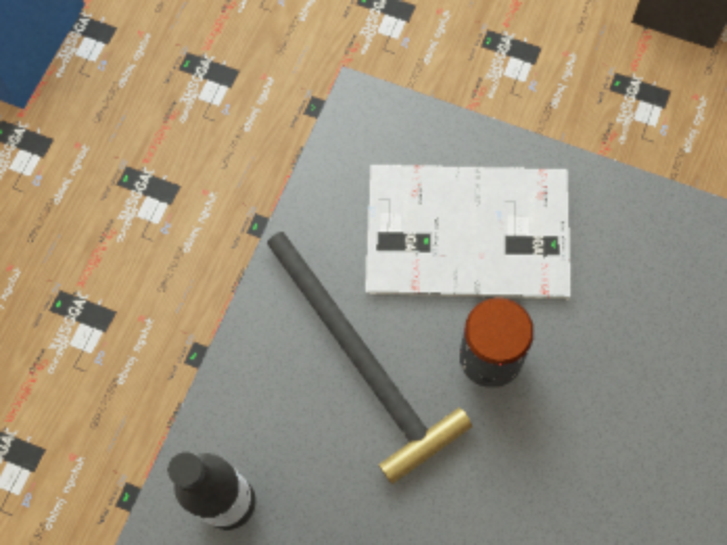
- the can near (496, 341) distance to camera: 103cm
- distance from camera to the bottle near (212, 489): 93cm
- camera-to-book near (468, 232) distance: 118cm
- Distance (the bottle near (212, 489), the can near (496, 341)): 33cm
- nearer of the surface at (441, 84) and the surface at (387, 193): the surface at (387, 193)
- closer to camera (the surface at (504, 17) vs the surface at (487, 211)): the surface at (487, 211)
- depth at the surface at (276, 3): 239cm
- lens-to-surface at (454, 431) distance: 108cm
